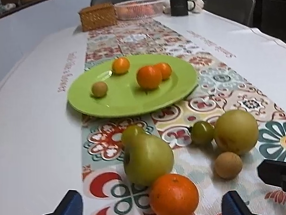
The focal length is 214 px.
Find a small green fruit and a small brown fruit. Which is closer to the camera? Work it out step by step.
Small green fruit: at (202, 133), depth ≈ 22.6 cm
Small brown fruit: at (228, 164), depth ≈ 18.8 cm
Comparison: 18.8 < 22.6
Closer: small brown fruit
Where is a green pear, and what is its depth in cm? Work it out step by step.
Position in the image: (147, 157)
Opposite edges: (125, 173), (168, 144)
Apparent size = √((168 − 125)² + (173 − 144)²) = 52 px
True size ≈ 4.6 cm
Distance from the camera = focal length × true size / apparent size = 214 × 4.6 / 52 = 18.9 cm
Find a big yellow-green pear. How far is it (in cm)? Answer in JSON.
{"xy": [236, 132], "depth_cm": 19.6}
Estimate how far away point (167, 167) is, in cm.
18.7
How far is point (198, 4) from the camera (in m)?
0.942
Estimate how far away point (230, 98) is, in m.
0.308
